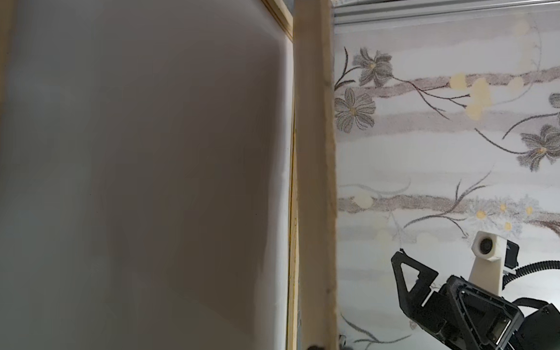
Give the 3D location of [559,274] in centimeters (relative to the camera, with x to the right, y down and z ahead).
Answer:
(60.0, 20.0, 60.6)

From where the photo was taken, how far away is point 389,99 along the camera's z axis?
28.83 inches

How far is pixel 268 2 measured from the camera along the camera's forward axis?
1.174ft

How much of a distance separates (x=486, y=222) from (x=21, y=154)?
2.517 feet

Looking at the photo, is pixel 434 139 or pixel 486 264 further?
pixel 434 139

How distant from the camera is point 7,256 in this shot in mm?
143

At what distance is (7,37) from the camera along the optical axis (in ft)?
0.43

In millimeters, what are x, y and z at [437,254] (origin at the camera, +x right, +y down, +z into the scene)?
(367, 172, 700)

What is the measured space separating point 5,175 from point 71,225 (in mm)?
33

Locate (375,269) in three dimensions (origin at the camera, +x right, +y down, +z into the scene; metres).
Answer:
(0.235, 0.214, 0.755)

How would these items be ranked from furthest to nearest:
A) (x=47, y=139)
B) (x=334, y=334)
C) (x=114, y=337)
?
(x=114, y=337)
(x=47, y=139)
(x=334, y=334)

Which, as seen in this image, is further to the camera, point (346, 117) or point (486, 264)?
point (346, 117)

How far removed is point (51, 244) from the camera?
157 mm

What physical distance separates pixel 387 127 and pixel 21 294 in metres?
0.70

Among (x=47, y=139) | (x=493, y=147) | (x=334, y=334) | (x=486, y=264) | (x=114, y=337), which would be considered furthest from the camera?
(x=493, y=147)

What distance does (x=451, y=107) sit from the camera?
67.9 cm

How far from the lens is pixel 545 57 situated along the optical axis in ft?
1.99

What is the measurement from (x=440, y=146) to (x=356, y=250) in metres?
0.30

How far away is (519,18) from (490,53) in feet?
0.29

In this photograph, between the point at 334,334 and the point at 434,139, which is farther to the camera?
the point at 434,139

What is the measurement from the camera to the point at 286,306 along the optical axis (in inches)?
16.49

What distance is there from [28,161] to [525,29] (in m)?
0.84

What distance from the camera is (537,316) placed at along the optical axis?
1.131ft
